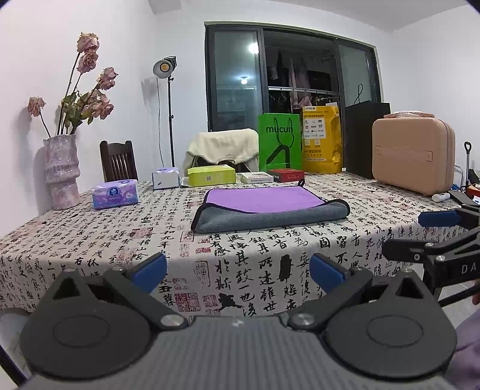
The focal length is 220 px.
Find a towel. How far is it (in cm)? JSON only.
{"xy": [237, 146], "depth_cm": 175.2}
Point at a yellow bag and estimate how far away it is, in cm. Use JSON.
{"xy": [322, 133], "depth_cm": 91.8}
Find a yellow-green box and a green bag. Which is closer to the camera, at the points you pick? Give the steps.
Yellow-green box: at (215, 175), depth: about 79.7 cm
Green bag: at (279, 130), depth: about 91.5 cm
Comparison: 79.7 < 91.5
Closer: yellow-green box
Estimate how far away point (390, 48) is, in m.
2.217
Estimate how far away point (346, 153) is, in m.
1.026
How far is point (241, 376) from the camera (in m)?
0.038
